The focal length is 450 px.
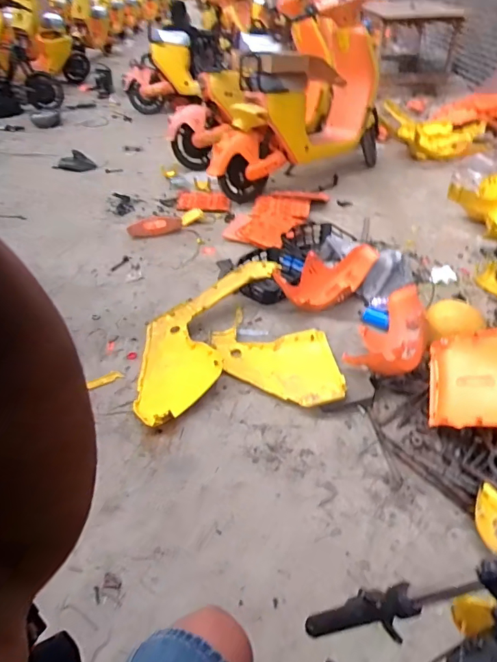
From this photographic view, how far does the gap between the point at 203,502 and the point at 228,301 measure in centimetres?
86.3

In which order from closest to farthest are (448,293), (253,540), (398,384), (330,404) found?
1. (253,540)
2. (330,404)
3. (398,384)
4. (448,293)

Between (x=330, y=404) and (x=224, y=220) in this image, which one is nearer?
(x=330, y=404)

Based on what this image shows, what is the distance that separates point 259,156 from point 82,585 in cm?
231.5

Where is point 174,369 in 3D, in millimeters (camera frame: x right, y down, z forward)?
(-247, 130, 1518)

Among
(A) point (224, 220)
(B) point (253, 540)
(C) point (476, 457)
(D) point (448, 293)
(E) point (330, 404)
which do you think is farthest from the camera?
(A) point (224, 220)

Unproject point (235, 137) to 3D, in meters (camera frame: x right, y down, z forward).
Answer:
(-0.072, -1.094, 2.558)

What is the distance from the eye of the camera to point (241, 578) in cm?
106.0

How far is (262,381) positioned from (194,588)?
2.163 ft

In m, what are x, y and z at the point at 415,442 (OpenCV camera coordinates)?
(0.493, 0.331, 1.338)

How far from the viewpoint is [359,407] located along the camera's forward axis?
143.0 centimetres

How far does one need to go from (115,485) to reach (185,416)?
0.29 meters

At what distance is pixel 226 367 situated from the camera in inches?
61.02

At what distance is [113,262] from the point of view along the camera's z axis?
2189 millimetres

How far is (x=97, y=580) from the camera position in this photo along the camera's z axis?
3.408 feet

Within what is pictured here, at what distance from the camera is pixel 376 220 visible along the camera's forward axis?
2.66 m

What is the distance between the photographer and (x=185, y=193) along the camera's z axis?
2.75m

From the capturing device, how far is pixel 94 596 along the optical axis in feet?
3.33

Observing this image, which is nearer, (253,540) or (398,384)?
(253,540)

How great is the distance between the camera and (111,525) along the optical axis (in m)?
1.14

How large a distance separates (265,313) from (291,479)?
0.78m

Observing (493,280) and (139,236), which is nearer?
(493,280)

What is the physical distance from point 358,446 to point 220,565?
0.52 metres
